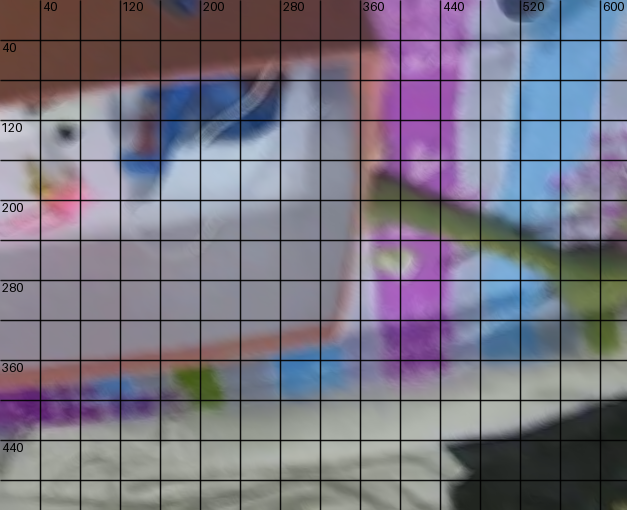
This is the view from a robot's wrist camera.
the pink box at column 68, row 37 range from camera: 25 cm
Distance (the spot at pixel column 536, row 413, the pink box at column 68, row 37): 91 cm
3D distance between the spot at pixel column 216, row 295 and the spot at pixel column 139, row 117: 18 cm
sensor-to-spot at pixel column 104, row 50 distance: 25 cm
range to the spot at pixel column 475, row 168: 58 cm
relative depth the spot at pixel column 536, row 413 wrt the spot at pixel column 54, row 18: 74 cm
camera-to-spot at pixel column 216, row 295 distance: 54 cm
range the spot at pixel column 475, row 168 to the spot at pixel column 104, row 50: 39 cm
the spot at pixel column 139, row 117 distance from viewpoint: 40 cm
